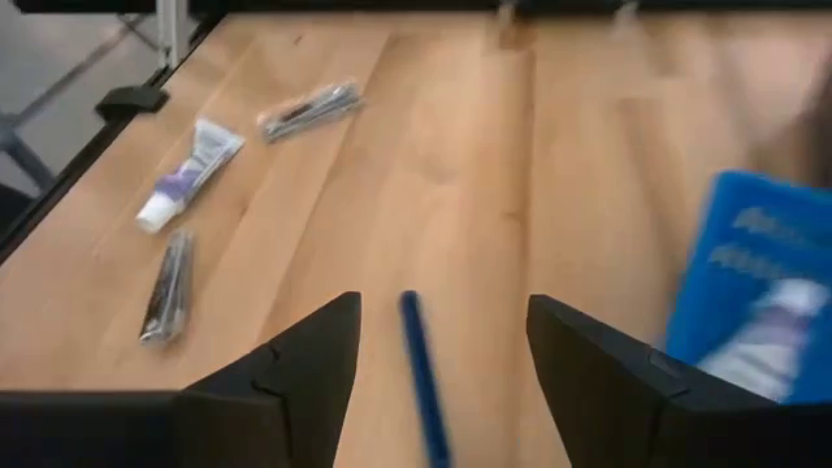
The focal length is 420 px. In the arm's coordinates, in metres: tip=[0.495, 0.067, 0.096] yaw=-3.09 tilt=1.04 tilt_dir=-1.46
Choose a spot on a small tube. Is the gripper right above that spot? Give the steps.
Small tube: at (217, 143)
Going straight down, the gripper lands at: (458, 422)
Offset right in the image: about -0.162 m
Offset up in the image: about 0.193 m
Image right, in the arm's axes = (cos(yaw), sin(yaw)) = (cos(-3.09), sin(-3.09)) = (-0.999, -0.052)
Image up, in the arm's axes = (-sin(yaw), cos(yaw)) = (0.052, -0.999)
Move = offset right * image right + offset up * image up = -0.162 * (-0.999, -0.052) + 0.193 * (0.052, -0.999) = (0.172, -0.184) m
Goal = tip + move = (0.495, 0.067) + (0.172, -0.184) = (0.667, -0.117) m
Length of the move = sqrt(0.172^2 + (-0.184)^2) = 0.252 m
Lined up (within 0.02 m)? 0.252 >= 0.02, so no
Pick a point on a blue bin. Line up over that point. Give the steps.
Blue bin: at (763, 242)
Going straight down, the gripper lands at: (458, 422)
Offset right in the image: about 0.152 m
Offset up in the image: about 0.071 m
Image right, in the arm's axes = (cos(yaw), sin(yaw)) = (cos(-3.09), sin(-3.09)) = (-0.999, -0.052)
Image up, in the arm's axes = (-sin(yaw), cos(yaw)) = (0.052, -0.999)
Move = offset right * image right + offset up * image up = 0.152 * (-0.999, -0.052) + 0.071 * (0.052, -0.999) = (-0.148, -0.079) m
Goal = tip + move = (0.495, 0.067) + (-0.148, -0.079) = (0.347, -0.012) m
Length of the move = sqrt((-0.148)^2 + (-0.079)^2) = 0.168 m
Lined up before the move (within 0.02 m)? 0.168 >= 0.02, so no
